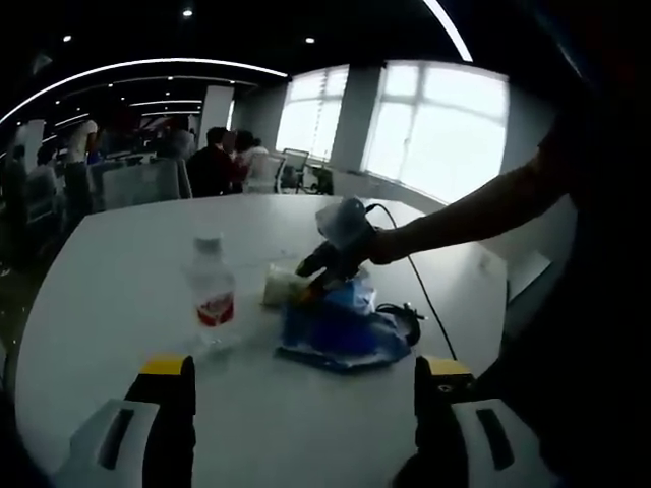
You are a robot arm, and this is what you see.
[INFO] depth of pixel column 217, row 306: 246 mm
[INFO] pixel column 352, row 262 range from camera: 348 mm
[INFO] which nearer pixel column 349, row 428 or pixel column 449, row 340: Pixel column 349, row 428
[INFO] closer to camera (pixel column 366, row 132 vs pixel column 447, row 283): Pixel column 447, row 283
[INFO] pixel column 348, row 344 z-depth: 338 mm
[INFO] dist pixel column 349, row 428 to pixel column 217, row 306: 240 mm
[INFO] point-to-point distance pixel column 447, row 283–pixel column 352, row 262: 430 mm
